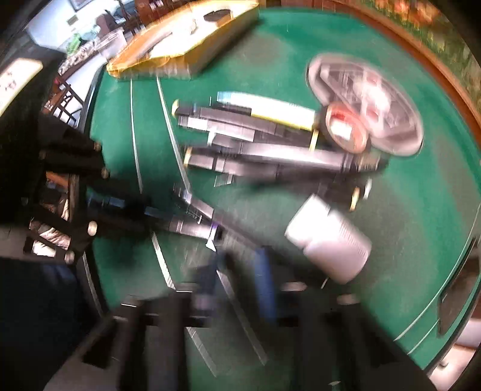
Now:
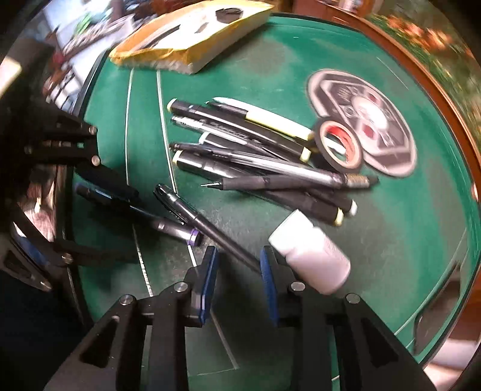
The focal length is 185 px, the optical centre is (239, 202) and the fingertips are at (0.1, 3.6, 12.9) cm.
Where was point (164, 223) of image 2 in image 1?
[182, 225]
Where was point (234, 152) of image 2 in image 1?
[243, 150]
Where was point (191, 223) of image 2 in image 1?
[208, 221]
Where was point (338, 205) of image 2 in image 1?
[351, 190]
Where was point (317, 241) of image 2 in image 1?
[331, 230]
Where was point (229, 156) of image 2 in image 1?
[238, 155]
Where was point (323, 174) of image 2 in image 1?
[332, 162]
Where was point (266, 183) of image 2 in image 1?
[277, 177]
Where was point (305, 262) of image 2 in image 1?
[323, 252]
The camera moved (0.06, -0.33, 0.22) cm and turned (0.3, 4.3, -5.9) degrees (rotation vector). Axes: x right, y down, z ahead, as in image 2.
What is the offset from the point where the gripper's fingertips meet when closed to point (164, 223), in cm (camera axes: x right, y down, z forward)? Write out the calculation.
Match in image 1: (182, 225)
Lens distortion: small
With the camera's turn undone = (182, 225) rotated by (-0.3, -4.3, 5.9) degrees = (164, 220)
Shift in y = 220 - 223 = -3 px, too small to triangulate
Estimated depth ~ 14.1 cm
Right of the camera ~ -6.0 cm
Down from the camera ~ 1.7 cm
Offset = (right, down, depth) - fingertips = (-6.0, 1.7, 14.1) - (0.1, 3.6, 12.9) = (-6.1, -1.9, 1.2) cm
Would closing now pinch that exact spot? no
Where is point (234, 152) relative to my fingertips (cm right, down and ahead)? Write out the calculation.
Match in image 1: (243, 150)
Lens distortion: small
With the camera's turn undone = (243, 150) rotated by (-0.3, -4.3, 5.9) degrees = (234, 151)
Shift in y = 151 - 152 = -1 px, too small to triangulate
Estimated depth ~ 15.0 cm
Right of the camera = (x - centre x) * depth / focal length = (234 - 239) * 15.0 / 185 = -0.4 cm
Down from the camera = (y - centre y) * depth / focal length = (152 - 202) * 15.0 / 185 = -4.1 cm
Offset = (right, down, depth) - fingertips = (-0.4, -4.1, 15.0) - (0.1, 3.6, 12.9) = (-0.5, -7.7, 2.1) cm
Would closing now pinch that exact spot? no
